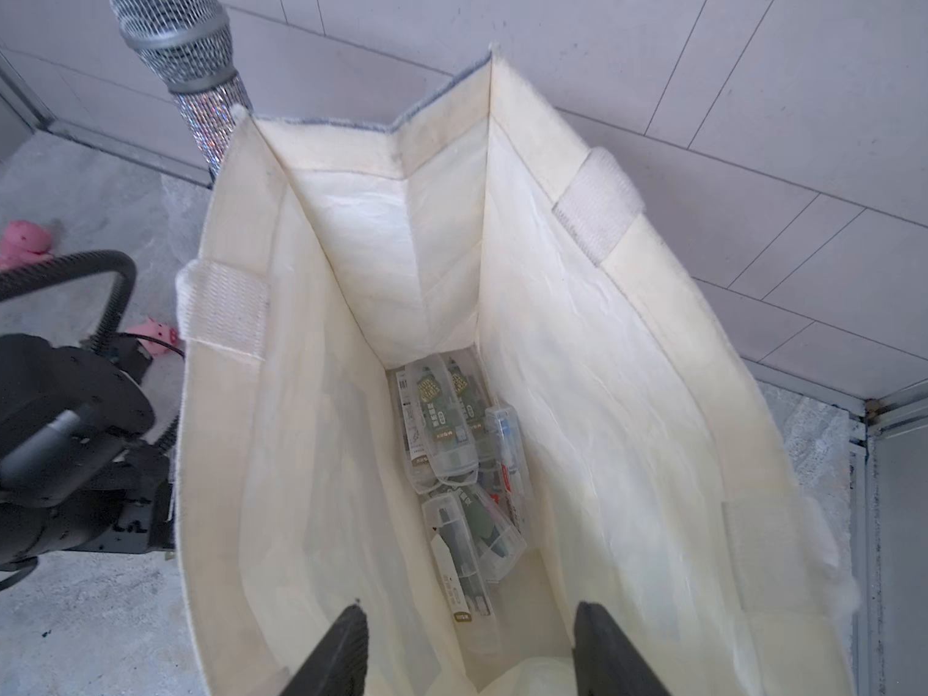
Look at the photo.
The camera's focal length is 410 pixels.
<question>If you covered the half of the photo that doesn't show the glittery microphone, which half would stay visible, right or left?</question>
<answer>left</answer>
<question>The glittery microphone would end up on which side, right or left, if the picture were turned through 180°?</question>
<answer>right</answer>
